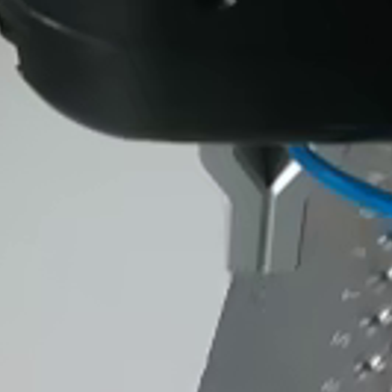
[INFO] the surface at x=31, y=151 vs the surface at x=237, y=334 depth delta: 9.7 cm
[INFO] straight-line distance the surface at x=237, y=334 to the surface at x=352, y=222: 6.8 cm
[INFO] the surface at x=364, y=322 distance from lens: 33.8 cm
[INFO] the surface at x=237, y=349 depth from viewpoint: 34.3 cm
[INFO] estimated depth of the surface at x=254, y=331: 34.6 cm
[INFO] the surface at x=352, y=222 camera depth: 36.8 cm
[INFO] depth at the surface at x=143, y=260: 38.2 cm
